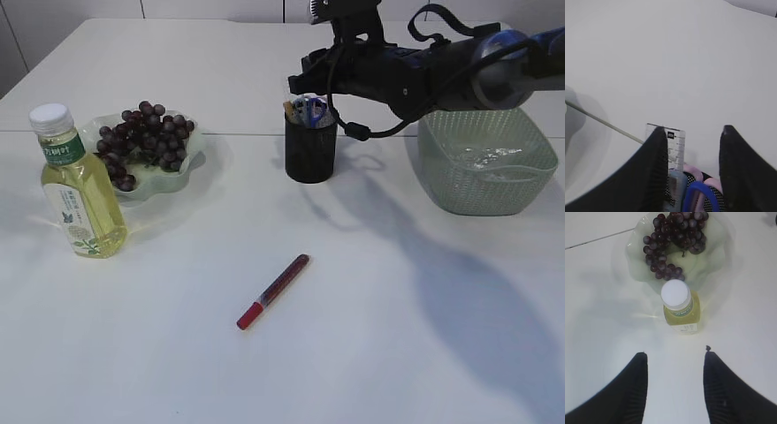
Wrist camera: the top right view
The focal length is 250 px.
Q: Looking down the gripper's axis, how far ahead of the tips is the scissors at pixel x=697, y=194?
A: 0.030m.
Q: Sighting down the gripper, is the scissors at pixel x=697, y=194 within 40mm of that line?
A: Nope.
